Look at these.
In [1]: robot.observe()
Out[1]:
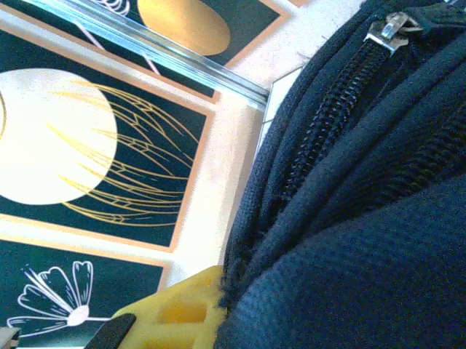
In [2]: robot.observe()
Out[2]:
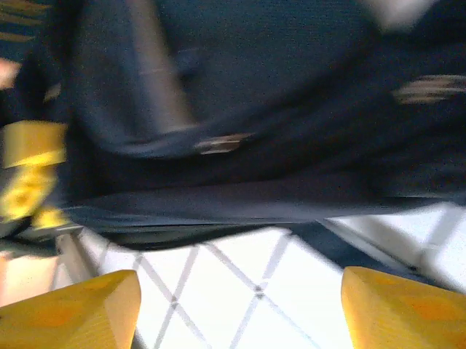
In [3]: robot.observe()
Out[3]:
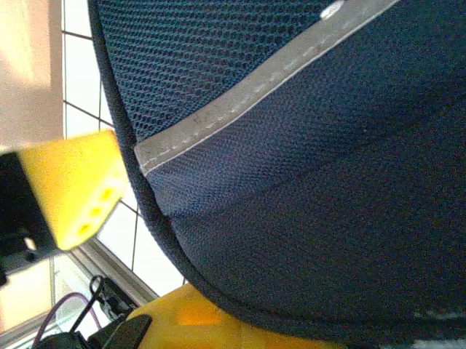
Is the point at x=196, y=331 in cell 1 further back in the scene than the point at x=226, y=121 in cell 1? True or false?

False

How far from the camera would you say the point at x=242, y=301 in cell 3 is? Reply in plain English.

3 inches.

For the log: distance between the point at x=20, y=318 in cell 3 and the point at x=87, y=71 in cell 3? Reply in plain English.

Roughly 22 inches in a straight line.

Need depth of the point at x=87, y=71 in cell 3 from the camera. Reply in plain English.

Roughly 15 inches.

